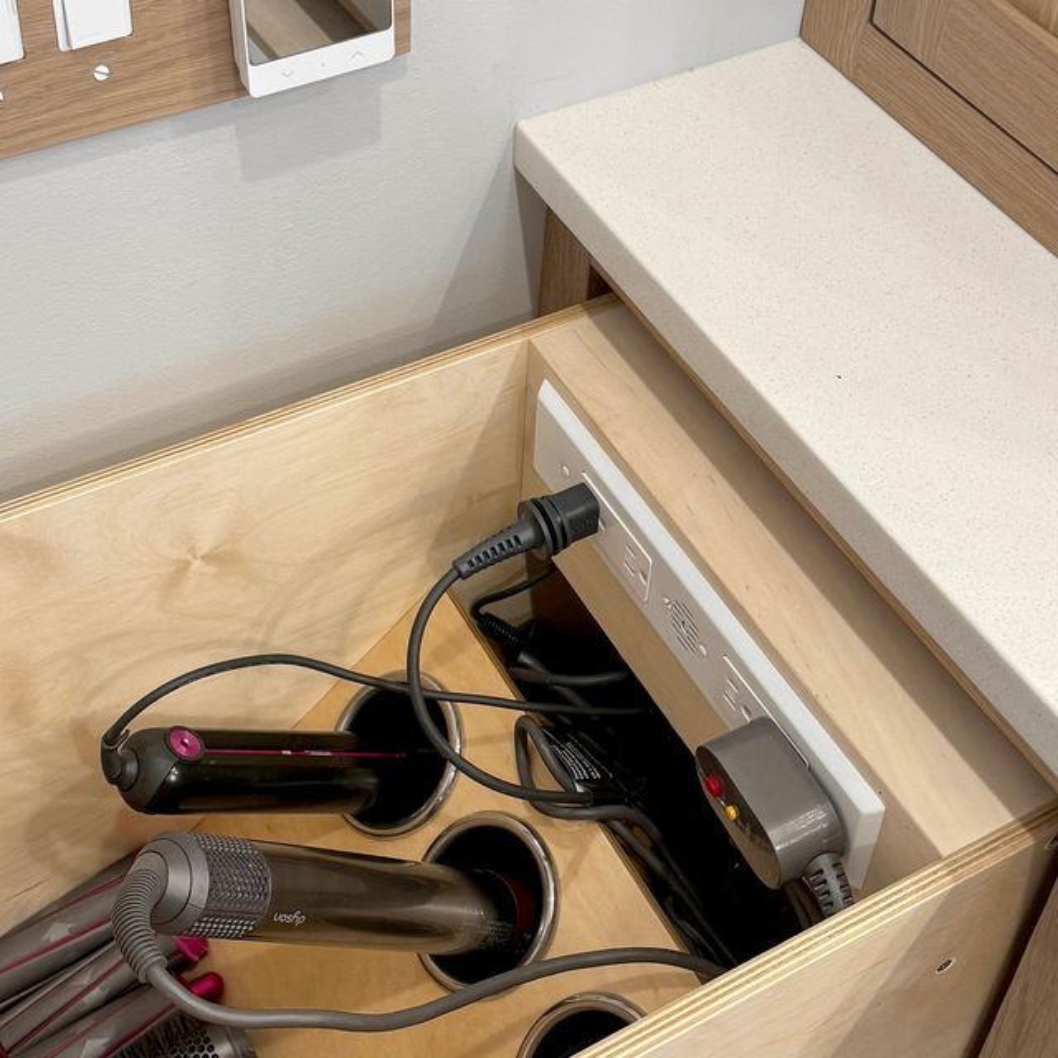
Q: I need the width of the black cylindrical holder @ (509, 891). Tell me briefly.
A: I'd estimate 0.083 m.
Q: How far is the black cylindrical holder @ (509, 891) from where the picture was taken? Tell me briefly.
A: I'd say 1.141 m.
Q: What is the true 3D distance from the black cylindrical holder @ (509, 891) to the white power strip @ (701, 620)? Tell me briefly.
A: It's about 0.184 m.
